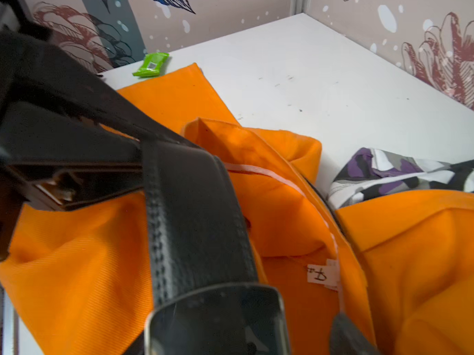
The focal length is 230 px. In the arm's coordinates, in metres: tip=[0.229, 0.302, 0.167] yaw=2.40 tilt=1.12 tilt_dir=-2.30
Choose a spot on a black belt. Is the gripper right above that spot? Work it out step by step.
Black belt: pixel (193, 222)
Going straight down, the gripper lands at: (252, 324)
Error right in the picture ≈ -0.020 m
Error up in the picture ≈ 0.023 m
Picture right, in the arm's axes = (cos(yaw), sin(yaw)) = (cos(2.40), sin(2.40)) = (-0.737, 0.675)
Picture up, in the arm's axes = (-sin(yaw), cos(yaw)) = (-0.675, -0.737)
Move = error right × picture right + error up × picture up = -0.020 × (-0.737, 0.675) + 0.023 × (-0.675, -0.737) = (-0.001, -0.030) m
New position = tip + move = (0.229, 0.302) + (-0.001, -0.030) = (0.228, 0.272) m
Length of the move = √((-0.001)² + (-0.030)²) = 0.030 m
Lined up (within 0.02 m)? 0.030 ≥ 0.02, so no
